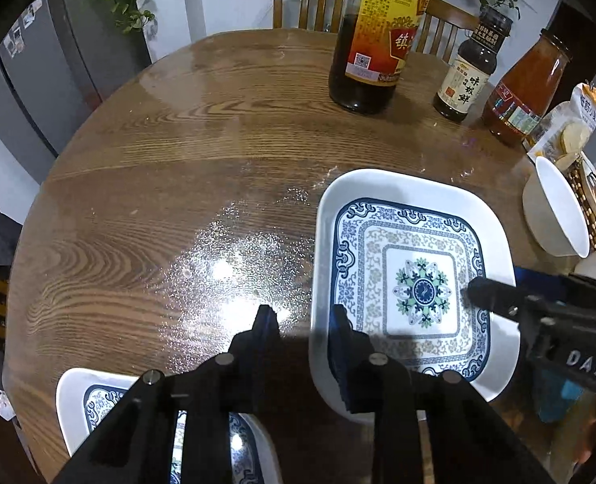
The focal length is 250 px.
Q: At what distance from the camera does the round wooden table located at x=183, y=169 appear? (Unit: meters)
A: Looks like 0.166 m.
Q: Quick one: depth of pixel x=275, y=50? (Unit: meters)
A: 0.259 m from the camera.
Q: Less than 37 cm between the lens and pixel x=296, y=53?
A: yes
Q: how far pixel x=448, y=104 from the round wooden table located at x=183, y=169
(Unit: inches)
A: Approximately 10.9 in.
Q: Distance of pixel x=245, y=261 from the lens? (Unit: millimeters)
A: 140 mm from the camera.
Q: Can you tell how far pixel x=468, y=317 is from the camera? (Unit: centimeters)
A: That's 12.0 cm.
